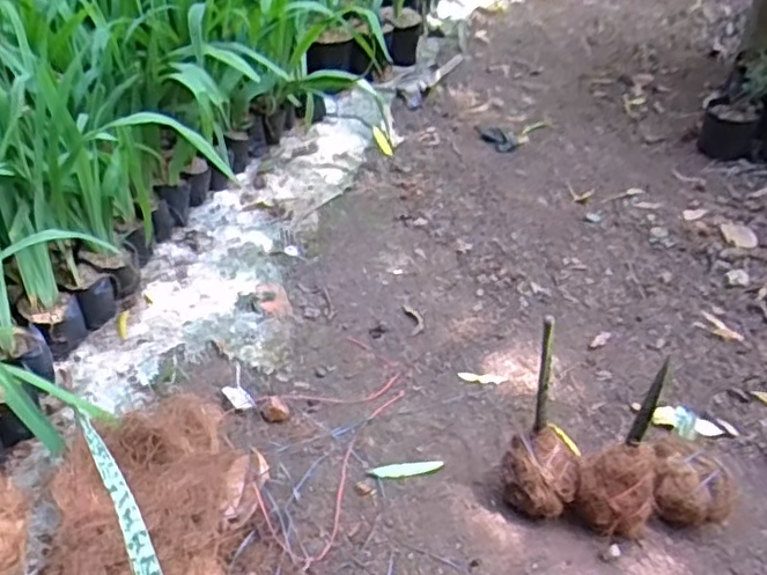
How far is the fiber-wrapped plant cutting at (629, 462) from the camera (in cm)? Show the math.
Opposite edges: (659, 369), (641, 534)
True span: about 20.3 cm
Span in the image = sqrt((659 - 641)^2 + (534 - 369)^2) = 166 px
Focal length: about 700 px
Depth = focal length * true span / span in the image = 700 * 20.3 / 166 = 85.6 cm
